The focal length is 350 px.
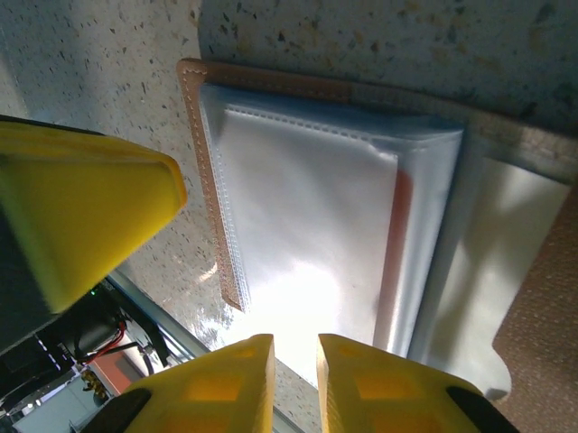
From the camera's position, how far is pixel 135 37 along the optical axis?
12.1 centimetres

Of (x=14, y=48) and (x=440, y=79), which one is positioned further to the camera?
(x=14, y=48)

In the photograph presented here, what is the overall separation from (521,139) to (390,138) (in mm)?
22

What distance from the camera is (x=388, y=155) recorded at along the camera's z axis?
0.062 m

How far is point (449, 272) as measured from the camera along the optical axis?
79 mm

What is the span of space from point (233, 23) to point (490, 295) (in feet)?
0.290

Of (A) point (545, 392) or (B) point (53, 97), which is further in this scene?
(B) point (53, 97)

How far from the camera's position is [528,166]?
6.1 cm

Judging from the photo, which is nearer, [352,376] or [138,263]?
[352,376]

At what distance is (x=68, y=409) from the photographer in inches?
125.39

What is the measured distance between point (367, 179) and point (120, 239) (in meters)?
0.060

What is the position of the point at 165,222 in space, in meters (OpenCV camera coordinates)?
(-0.033, 0.001, 0.095)

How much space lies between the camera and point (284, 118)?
0.248ft

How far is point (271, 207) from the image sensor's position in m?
0.093

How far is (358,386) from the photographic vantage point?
0.070 meters

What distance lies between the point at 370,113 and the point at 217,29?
0.051 meters

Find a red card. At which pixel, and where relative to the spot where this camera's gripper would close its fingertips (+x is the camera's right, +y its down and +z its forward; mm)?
[402, 225], offset (20, -33, -25)

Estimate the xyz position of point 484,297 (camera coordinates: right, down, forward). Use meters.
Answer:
(0.042, 0.017, 0.076)
